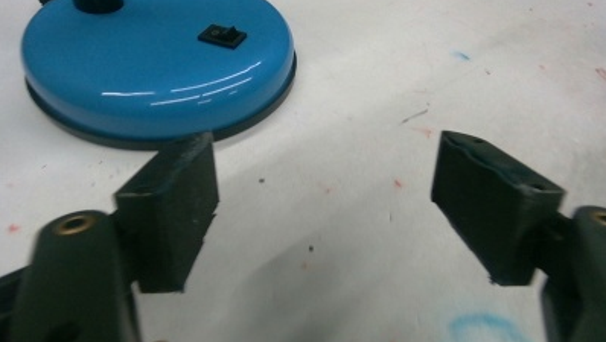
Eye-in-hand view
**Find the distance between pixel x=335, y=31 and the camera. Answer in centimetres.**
about 24.0 centimeters

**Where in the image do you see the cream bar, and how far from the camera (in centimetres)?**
can't see any cream bar

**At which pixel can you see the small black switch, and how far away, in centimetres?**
x=221, y=37, 17.2 centimeters

